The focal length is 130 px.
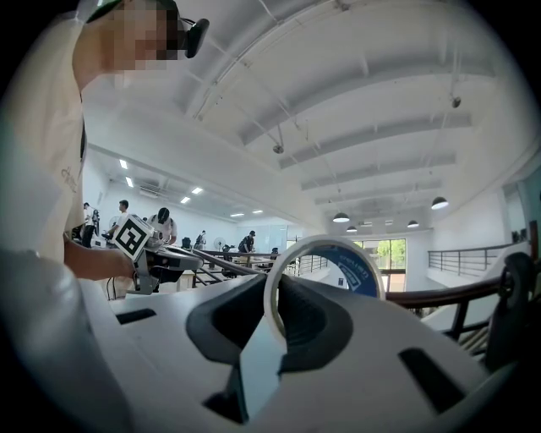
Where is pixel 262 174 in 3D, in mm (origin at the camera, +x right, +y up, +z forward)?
(-258, 1117, 3480)

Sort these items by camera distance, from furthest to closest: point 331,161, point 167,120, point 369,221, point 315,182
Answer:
point 369,221
point 315,182
point 331,161
point 167,120

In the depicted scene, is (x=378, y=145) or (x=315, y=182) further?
(x=315, y=182)

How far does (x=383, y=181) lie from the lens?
356.7cm

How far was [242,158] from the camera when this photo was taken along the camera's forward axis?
2987mm

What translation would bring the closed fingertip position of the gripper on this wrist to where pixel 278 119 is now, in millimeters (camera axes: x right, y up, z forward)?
(139, 1903, 2057)

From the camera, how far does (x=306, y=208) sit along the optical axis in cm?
506.6

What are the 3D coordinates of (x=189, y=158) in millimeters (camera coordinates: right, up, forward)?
(-1511, 1035, 2022)

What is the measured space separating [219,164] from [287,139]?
68.56 inches

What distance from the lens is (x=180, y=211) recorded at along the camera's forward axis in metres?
5.928

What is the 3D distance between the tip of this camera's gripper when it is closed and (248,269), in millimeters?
1030

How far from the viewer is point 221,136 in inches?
95.19

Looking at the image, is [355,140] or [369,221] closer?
[355,140]

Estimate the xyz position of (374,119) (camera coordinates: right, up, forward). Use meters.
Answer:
(2.176, 2.023, 1.912)

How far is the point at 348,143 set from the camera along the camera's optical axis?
258.1cm

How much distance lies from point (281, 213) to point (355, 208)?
13.309 ft

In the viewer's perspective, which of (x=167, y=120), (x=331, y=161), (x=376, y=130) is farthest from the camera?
(x=331, y=161)

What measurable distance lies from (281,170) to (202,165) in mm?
2391

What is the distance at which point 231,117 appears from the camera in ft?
7.245

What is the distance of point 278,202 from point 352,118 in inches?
112.92

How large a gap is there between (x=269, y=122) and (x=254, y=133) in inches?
17.68

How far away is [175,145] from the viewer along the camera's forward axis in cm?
180.9

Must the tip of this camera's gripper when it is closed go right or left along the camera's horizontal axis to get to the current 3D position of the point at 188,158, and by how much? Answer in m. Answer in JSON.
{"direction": "left", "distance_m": 1.521}

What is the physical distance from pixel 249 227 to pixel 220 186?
3489mm

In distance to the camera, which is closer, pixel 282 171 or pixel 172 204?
pixel 282 171

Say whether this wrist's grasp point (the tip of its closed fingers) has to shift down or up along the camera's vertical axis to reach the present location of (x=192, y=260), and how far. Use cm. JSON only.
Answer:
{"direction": "down", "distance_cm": 4.5}

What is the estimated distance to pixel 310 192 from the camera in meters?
5.113
